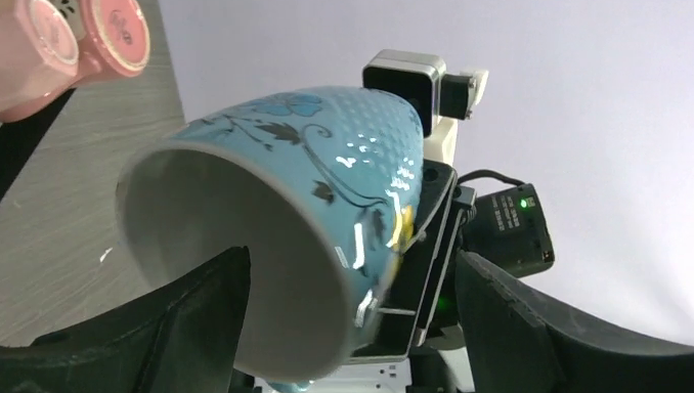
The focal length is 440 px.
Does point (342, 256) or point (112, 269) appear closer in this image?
point (342, 256)

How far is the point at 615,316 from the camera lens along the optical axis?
2.741 ft

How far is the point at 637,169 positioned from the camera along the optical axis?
0.77 metres

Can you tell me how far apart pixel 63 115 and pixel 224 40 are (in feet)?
1.11

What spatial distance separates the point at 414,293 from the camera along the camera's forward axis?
0.22m

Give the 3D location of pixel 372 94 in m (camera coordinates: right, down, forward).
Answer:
(0.010, -0.038, 0.165)

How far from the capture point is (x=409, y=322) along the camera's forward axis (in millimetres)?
214

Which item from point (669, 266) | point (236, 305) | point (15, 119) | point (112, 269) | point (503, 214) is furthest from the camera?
point (669, 266)

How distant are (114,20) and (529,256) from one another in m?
0.38

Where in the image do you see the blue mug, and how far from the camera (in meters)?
[334, 157], 0.114 meters

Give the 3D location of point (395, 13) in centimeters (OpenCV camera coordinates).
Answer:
(8.2, -30.4, 73.5)

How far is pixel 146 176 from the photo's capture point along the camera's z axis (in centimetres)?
12.8

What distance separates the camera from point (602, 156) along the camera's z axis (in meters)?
0.76

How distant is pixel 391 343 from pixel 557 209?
68.8 centimetres

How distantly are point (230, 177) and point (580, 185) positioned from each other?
0.79 metres

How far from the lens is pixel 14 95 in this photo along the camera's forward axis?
0.30 m

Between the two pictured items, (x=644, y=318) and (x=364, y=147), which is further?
(x=644, y=318)

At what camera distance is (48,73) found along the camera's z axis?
0.30 meters
